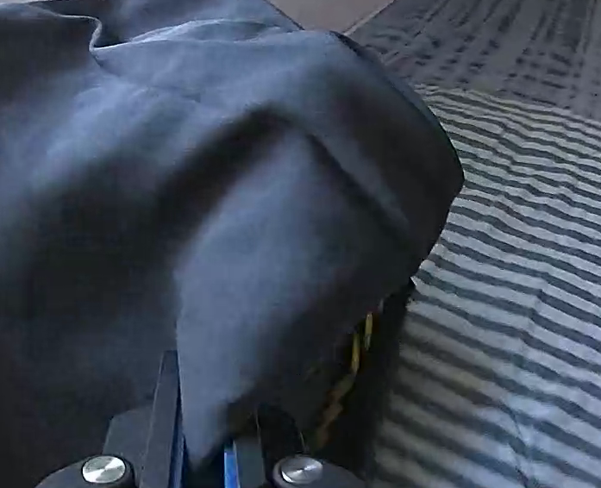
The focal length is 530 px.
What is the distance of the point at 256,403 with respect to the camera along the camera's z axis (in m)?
0.096

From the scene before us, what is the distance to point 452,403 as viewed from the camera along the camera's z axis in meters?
0.351

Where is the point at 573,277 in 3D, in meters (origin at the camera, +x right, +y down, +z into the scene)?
(0.233, 0.029, 0.413)

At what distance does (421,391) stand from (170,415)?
30.1cm

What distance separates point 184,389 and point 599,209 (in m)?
0.484

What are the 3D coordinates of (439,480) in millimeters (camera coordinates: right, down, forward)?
(93, 148, 311)

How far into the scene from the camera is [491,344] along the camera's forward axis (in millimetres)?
380

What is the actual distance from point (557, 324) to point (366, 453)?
17.8cm

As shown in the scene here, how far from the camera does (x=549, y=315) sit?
1.281 feet

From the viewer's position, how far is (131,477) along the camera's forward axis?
0.072 m

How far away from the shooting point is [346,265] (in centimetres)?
10.5

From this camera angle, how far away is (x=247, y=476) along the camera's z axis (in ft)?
0.257

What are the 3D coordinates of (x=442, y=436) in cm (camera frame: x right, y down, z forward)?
(9.8, 12.6, 33.4)

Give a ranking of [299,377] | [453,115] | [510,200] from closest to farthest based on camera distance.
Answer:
[299,377], [510,200], [453,115]

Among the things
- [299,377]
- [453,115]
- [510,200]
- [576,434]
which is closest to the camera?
[299,377]

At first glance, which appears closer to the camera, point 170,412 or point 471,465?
point 170,412

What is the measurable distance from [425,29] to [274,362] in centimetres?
80.8

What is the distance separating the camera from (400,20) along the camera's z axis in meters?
0.831

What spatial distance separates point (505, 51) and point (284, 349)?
748 millimetres

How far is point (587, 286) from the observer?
402mm

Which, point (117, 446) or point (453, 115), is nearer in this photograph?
point (117, 446)

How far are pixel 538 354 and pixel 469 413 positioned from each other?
7.3 centimetres
